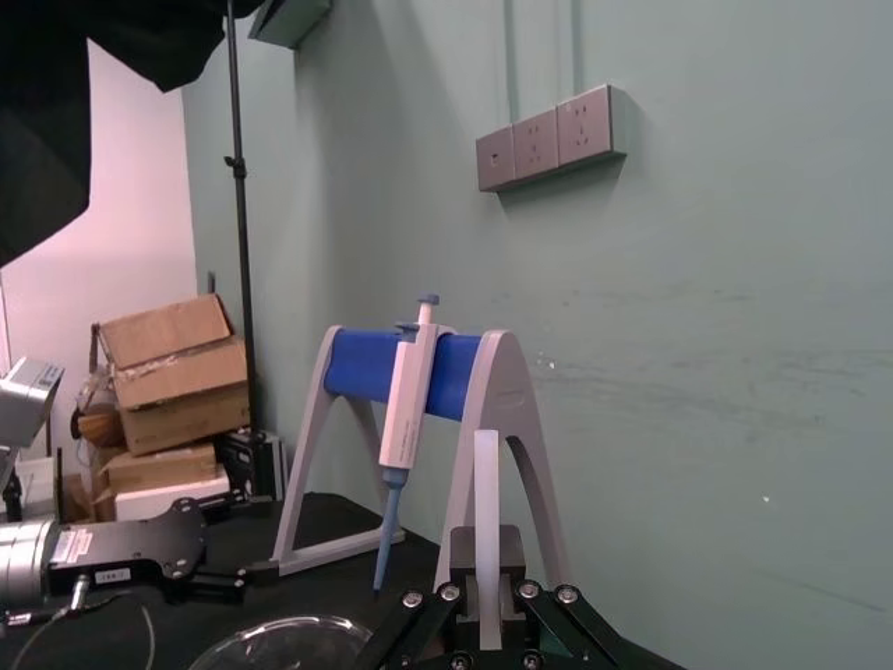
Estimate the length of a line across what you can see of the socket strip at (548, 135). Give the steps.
Actual size ~ 9.0 cm
Opposite edges: (542, 113), (559, 172)
Size in pixels = sqrt((559 - 542)**2 + (172 - 113)**2) = 61 px
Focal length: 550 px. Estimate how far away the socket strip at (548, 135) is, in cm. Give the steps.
Distance from the camera = focal length * actual size / size in pixels = 550 * 9.0 / 61 = 81.1 cm
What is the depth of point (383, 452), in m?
0.446
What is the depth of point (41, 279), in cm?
210.1
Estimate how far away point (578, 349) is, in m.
0.815
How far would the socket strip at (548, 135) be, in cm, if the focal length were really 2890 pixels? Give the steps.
Distance from the camera = focal length * actual size / size in pixels = 2890 * 9.0 / 61 = 426.4 cm
